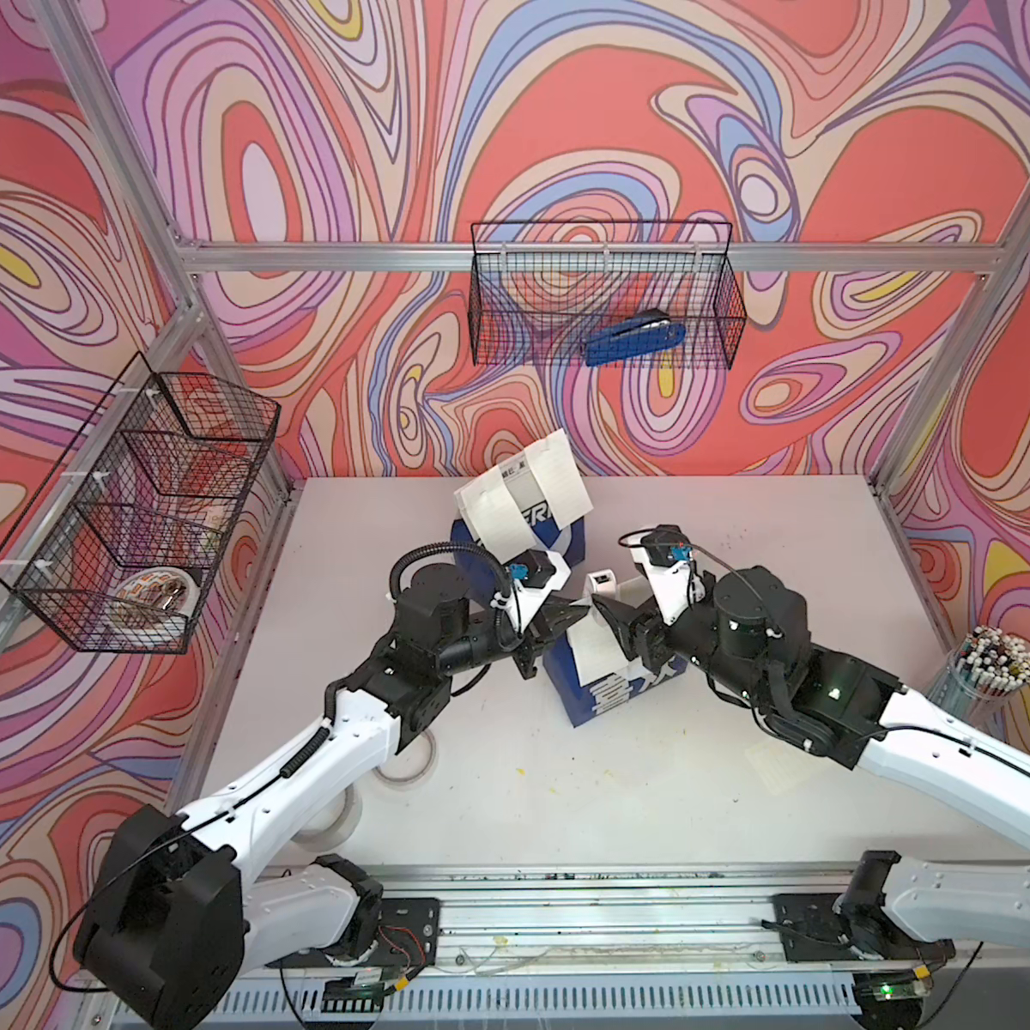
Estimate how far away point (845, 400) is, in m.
1.129
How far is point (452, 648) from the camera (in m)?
0.645
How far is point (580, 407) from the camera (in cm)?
114.6
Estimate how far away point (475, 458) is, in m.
1.215
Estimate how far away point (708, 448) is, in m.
1.215
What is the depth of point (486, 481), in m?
0.884
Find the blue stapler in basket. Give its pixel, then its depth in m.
(638, 341), 0.924 m
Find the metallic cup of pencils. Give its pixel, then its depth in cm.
(993, 662), 77.4 cm
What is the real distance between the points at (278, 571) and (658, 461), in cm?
73.9
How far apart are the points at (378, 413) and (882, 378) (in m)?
0.894
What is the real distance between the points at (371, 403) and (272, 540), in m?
0.327
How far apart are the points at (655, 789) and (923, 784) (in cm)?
43.7
